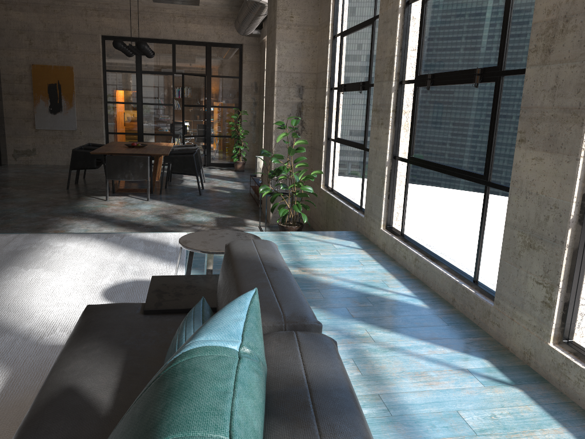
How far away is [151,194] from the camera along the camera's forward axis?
30.0 ft

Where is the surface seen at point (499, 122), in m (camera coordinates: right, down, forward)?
(1.17, -0.55, 2.87)

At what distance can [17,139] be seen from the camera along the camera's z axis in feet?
40.0

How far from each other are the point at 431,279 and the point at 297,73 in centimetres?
418

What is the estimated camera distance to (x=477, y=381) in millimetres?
2347

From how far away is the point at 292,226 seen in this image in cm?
612

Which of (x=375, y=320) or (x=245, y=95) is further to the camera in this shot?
(x=245, y=95)

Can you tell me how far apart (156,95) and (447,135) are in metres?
10.6

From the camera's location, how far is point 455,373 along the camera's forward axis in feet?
7.91

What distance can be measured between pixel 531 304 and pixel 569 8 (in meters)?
1.38

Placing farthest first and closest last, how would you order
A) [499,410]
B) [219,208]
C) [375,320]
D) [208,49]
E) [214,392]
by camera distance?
[208,49] > [219,208] > [375,320] > [499,410] > [214,392]

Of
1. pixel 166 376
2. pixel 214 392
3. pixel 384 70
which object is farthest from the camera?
pixel 384 70

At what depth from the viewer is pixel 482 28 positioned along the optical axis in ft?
9.99

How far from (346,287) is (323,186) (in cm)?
329

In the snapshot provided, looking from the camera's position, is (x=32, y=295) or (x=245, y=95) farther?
(x=245, y=95)

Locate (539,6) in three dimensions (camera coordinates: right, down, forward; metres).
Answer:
(1.19, -1.02, 2.44)

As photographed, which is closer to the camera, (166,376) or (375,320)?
(166,376)

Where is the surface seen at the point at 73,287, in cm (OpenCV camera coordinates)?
(-141, 44, 326)

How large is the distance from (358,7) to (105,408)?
498 centimetres

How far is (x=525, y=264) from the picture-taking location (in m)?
2.54

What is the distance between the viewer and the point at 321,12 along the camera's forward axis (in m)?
6.62

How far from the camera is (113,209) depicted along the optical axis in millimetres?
7758

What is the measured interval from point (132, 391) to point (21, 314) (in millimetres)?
1740
